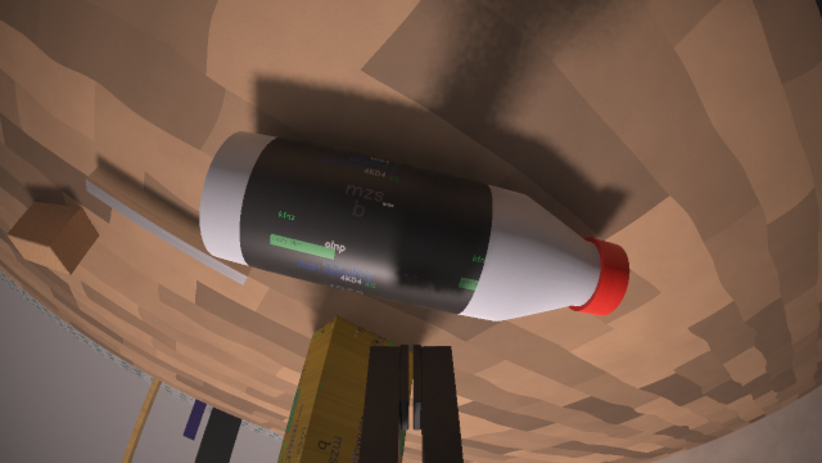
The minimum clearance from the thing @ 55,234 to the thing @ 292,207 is 16.0 cm.
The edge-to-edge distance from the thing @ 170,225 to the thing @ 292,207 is 4.2 cm.
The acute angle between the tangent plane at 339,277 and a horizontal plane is 4°.
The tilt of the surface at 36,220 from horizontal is 90°.
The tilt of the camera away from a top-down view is 44°.
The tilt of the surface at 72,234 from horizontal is 90°.
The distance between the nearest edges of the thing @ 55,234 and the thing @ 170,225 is 5.4 cm.
